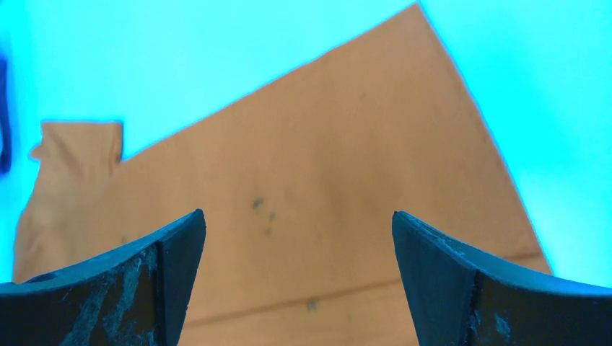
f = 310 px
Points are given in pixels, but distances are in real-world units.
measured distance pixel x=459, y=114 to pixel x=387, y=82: 2.6 inches
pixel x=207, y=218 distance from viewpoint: 13.0 inches
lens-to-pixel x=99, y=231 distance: 15.2 inches
